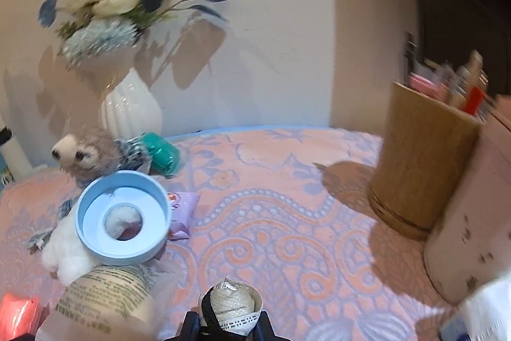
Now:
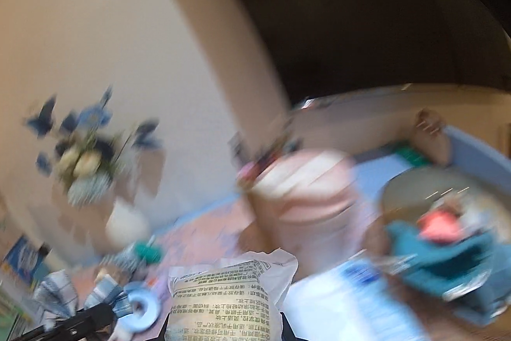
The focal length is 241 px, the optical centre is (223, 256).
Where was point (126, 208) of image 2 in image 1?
[140, 88]
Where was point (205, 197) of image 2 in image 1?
[254, 114]
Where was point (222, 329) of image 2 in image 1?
moved
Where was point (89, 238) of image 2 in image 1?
[68, 129]
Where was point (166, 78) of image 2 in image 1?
out of view
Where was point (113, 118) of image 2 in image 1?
out of view
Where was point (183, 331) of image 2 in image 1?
moved
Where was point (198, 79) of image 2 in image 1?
out of view
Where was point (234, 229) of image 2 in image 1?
[312, 162]
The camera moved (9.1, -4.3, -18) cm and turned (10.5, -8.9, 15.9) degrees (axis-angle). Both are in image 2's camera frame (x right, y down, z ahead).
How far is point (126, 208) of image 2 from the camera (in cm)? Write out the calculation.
In image 1: (140, 88)
Lens distortion: too large to triangulate
Depth by eye ≈ 48.6 cm
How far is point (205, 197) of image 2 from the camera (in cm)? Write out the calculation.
In image 1: (254, 114)
Lens distortion: too large to triangulate
Depth by eye ≈ 55.2 cm
